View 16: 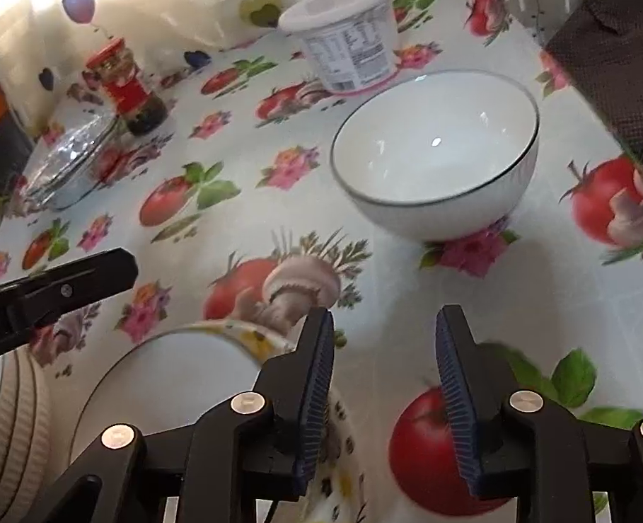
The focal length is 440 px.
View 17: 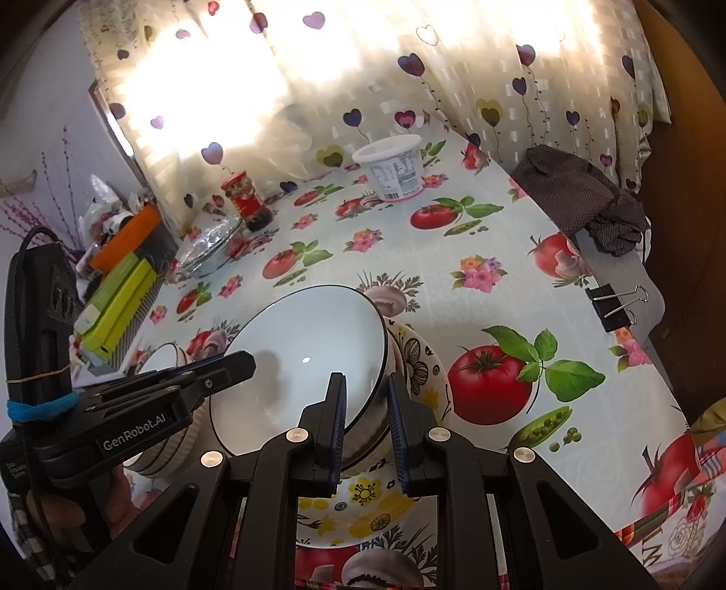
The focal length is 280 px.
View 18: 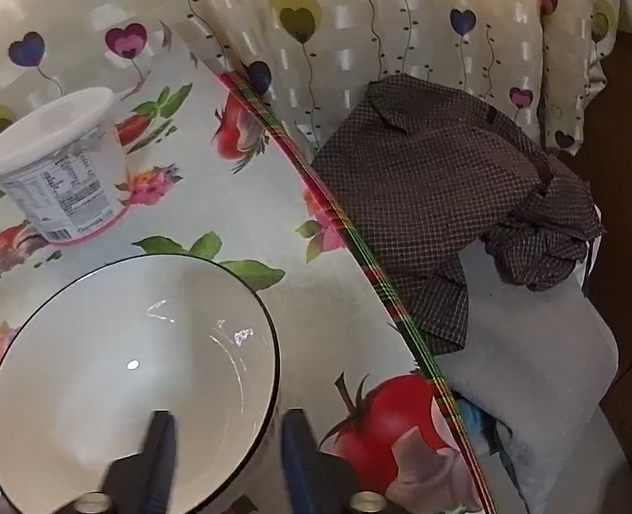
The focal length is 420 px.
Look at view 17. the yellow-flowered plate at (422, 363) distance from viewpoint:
177 millimeters
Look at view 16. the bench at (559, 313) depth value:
195 millimeters
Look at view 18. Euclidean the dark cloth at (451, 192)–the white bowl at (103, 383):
436 millimeters
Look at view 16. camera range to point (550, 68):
279 millimeters
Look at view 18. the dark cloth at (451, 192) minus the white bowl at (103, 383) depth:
328 millimeters
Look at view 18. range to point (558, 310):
456 millimeters
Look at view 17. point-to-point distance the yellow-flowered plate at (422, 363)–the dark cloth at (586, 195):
591 millimeters
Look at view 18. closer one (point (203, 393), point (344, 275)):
point (203, 393)
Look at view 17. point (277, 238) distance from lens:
506 millimeters
